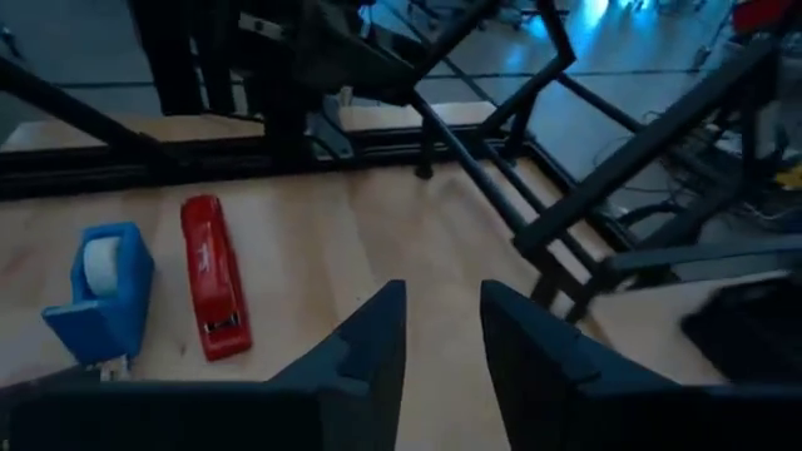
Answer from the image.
To reach the red stapler from the image centre, should the gripper move away from or towards the image's left edge?
=> towards
In photo terms, if a rope tied to the blue tape dispenser is pulled rightwards, does the blue tape dispenser move away from the centre or toward the centre?
=> toward the centre
